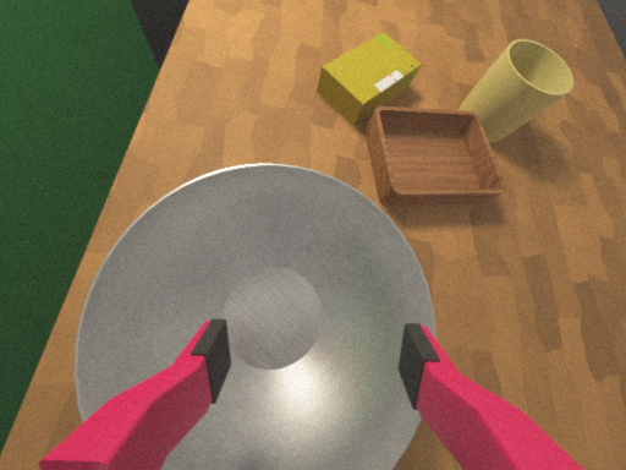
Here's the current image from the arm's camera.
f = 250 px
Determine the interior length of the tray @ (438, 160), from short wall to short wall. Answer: 12 centimeters
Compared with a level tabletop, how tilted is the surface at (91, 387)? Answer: 82 degrees
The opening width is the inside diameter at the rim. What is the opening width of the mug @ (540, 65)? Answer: 7 centimeters
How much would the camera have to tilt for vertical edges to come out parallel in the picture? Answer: 68 degrees
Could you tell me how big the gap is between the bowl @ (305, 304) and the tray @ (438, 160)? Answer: 7 centimeters
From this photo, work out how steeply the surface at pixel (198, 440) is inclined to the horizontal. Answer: 51 degrees
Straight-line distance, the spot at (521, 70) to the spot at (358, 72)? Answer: 20 centimeters
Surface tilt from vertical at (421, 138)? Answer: 90 degrees
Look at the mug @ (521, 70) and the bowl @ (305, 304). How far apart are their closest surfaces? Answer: 22 centimeters
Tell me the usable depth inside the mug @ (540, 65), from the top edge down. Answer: 7 centimeters
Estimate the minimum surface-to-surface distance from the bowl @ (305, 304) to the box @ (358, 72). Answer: 13 centimeters
